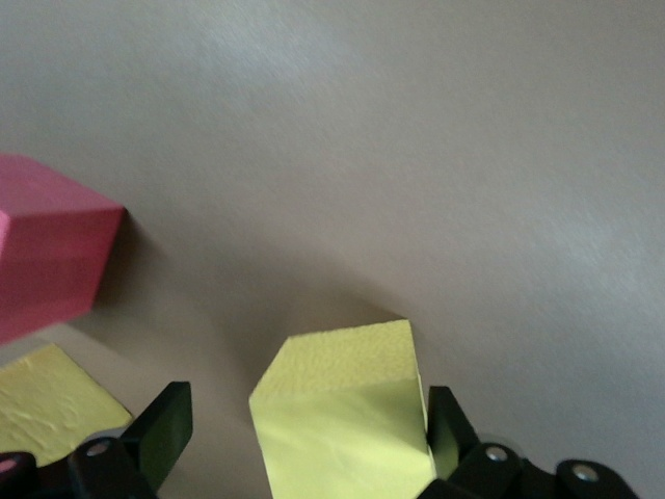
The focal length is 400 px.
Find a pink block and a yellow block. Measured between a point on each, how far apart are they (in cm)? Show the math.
Pink block: pixel (58, 226), depth ≈ 16.1 cm
Yellow block: pixel (336, 404), depth ≈ 13.5 cm
Gap in the image plane ≈ 12.8 cm
Depth gap = 16.1 − 13.5 = 2.6 cm
Total distance = √(gap in the image plane² + depth gap²) = √(12.8² + 2.6²) = 13.1 cm
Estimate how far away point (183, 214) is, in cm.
19.3
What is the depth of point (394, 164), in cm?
17.6
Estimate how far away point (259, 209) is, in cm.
18.8
